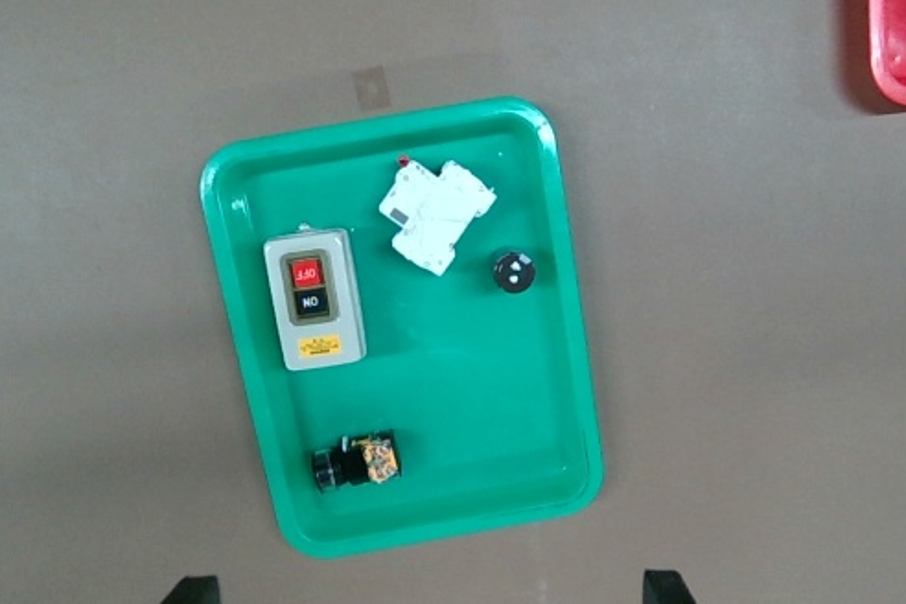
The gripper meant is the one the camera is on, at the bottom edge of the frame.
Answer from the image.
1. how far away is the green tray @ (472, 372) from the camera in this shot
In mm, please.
~582 mm.
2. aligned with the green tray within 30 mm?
Yes.
